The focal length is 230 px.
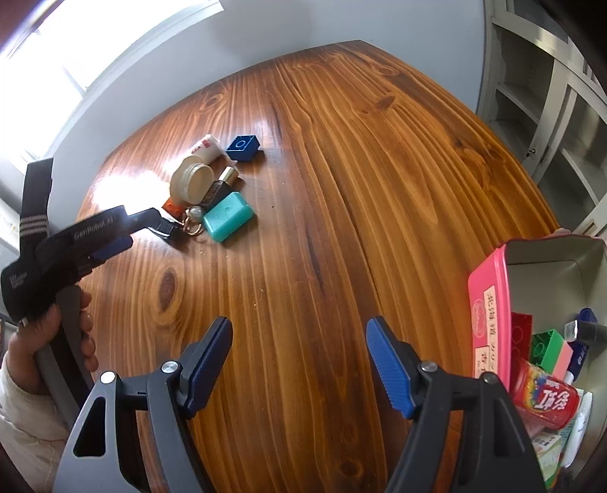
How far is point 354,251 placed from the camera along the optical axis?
7.63 inches

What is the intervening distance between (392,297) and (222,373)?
158 mm

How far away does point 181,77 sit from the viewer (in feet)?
1.68

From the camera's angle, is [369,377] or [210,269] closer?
[369,377]

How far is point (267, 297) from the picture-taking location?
0.20 meters

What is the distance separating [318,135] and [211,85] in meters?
0.51

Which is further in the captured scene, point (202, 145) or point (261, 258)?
point (202, 145)

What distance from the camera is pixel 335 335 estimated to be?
171 millimetres

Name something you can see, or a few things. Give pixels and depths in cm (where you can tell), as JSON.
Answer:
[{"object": "pink box", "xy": [489, 303], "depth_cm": 11.4}, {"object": "red can", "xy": [546, 402]}]

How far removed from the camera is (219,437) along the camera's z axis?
0.16 m

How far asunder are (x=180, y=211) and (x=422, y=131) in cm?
32.1

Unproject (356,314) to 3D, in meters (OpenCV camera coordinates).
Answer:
(0.044, 0.043, 0.173)

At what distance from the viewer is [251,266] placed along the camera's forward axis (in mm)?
216

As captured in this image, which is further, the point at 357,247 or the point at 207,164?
the point at 207,164

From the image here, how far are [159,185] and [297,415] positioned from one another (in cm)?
38.7

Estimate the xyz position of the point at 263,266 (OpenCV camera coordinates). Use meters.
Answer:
(-0.032, 0.007, 0.212)

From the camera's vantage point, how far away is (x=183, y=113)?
466mm

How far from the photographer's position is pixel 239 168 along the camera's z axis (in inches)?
11.05
